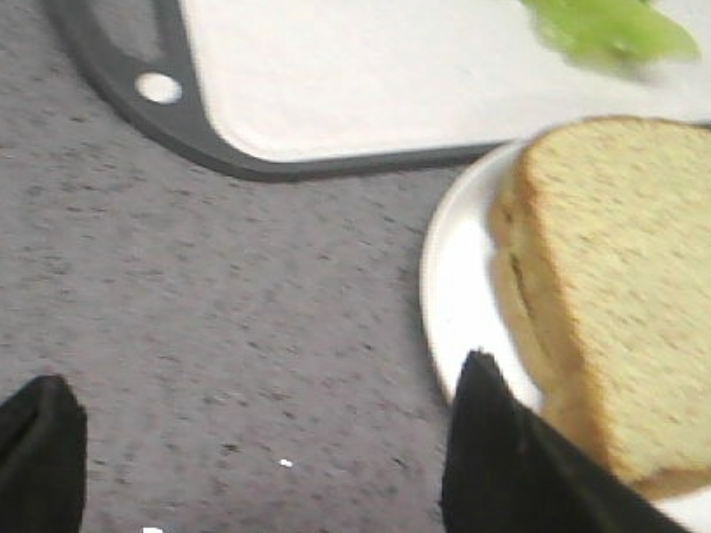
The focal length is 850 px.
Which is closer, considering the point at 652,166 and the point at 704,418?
the point at 704,418

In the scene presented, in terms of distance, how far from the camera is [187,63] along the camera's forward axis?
34.7 cm

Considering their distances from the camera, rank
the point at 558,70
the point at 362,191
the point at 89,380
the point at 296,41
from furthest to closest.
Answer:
the point at 558,70 > the point at 296,41 > the point at 362,191 > the point at 89,380

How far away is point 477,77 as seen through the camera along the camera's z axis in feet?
1.266

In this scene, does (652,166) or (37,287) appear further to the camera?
(652,166)

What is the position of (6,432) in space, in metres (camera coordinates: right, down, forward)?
(-0.039, 0.019, 0.094)

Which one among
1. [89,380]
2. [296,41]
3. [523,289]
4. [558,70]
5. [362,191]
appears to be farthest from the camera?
[558,70]

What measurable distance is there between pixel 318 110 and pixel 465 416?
246mm

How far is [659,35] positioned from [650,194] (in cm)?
11.8

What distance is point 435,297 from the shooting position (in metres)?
0.306

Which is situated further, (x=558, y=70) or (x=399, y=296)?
(x=558, y=70)

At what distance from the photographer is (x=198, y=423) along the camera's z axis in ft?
0.897

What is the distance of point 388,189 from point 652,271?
4.07 inches

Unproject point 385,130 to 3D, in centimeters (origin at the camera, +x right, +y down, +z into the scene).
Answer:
(1.2, -5.6, 35.5)

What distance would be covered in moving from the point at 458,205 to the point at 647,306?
75mm

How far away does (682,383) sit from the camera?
0.282 m

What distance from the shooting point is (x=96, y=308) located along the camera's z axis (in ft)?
0.937

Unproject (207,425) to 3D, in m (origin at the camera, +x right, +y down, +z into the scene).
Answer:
(-0.048, 0.051, 0.274)

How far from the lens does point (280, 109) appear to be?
34.7cm

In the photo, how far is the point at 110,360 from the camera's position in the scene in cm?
27.7

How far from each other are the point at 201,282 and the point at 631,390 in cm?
14.6

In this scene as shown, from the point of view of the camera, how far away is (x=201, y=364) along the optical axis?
0.285m

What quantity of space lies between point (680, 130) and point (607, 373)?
0.117m
